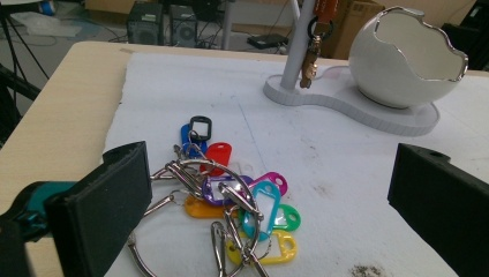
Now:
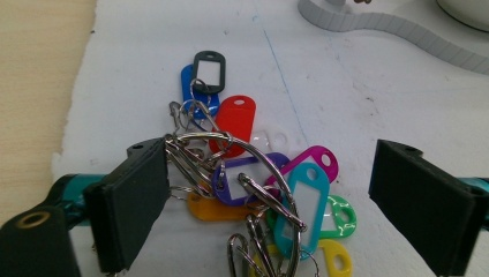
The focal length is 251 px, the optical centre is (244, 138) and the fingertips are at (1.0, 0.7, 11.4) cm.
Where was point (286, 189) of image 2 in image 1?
[250, 194]
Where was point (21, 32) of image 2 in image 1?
[66, 104]
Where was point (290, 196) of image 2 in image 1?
[253, 199]
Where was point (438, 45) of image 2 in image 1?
[360, 115]
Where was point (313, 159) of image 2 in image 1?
[270, 180]
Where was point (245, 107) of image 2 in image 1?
[224, 149]
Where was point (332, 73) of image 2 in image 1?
[286, 131]
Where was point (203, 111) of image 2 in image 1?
[196, 150]
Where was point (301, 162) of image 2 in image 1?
[262, 180]
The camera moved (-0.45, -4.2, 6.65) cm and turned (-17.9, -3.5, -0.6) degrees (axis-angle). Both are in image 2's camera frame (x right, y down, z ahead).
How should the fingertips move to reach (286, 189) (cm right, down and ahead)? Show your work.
Same point in image 1: (250, 194)
Lens distortion: small
With the camera's turn undone = (250, 194) rotated by (17.9, 3.5, 0.6) degrees = (265, 115)
Disparity in y = 115 − 189 = -74 px
Pixels from centre = 115 − 138 = -23 px
Depth = (focal length × move down − pixels from centre × move ahead) ÷ disparity = (251 × (-4.2) − (-23) × 6.65) ÷ (-74) = (-1054.2 − (-152.95)) ÷ (-74) = -901.25 ÷ (-74) = 12.2 cm
Right of the camera = (x − centre x) × depth ÷ focal length = (286 − 244) × 12.2 ÷ 251 = 2.0 cm
Down from the camera = (y − centre y) × depth ÷ focal length = (189 − 138) × 12.2 ÷ 251 = 2.5 cm
Offset = (right, down, depth) − fingertips = (2.0, 2.5, 12.2) − (1.0, 0.7, 11.4) = (1.0, 1.8, 0.8) cm
Between the fingers? no
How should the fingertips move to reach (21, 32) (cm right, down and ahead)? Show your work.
Same point in image 1: (66, 104)
Lens distortion: small
With the camera's turn undone = (66, 104) rotated by (17.9, 3.5, 0.6) degrees = (73, 19)
Disparity in x = 73 − 21 = 52 px
Pixels from centre = 73 − 244 = -171 px
Depth = (focal length × move right − pixels from centre × move ahead) ÷ disparity = (251 × (-0.45) − (-171) × 6.65) ÷ 52 = (-112.95 − (-1137.15)) ÷ 52 = 1024.2 ÷ 52 = 19.7 cm
Right of the camera ≈ -17.7 cm
Down from the camera ≈ -8.4 cm
Offset = (right, down, depth) − fingertips = (-17.7, -8.4, 19.7) − (1.0, 0.7, 11.4) = (-18.7, -9.1, 8.3) cm
Between the fingers? no
